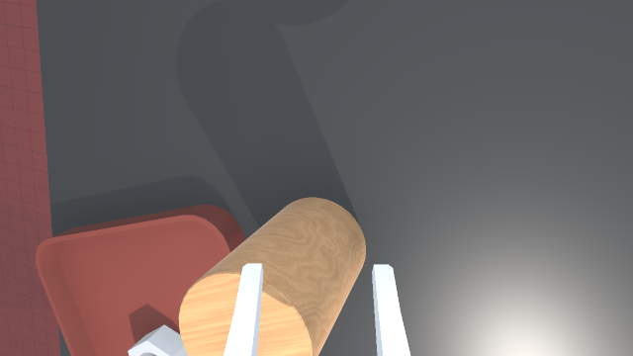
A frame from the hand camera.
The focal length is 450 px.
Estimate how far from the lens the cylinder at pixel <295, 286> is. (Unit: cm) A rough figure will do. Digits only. 15
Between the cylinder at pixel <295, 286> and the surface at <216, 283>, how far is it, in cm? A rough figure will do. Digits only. 3
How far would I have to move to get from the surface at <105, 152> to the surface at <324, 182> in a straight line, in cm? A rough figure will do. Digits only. 14
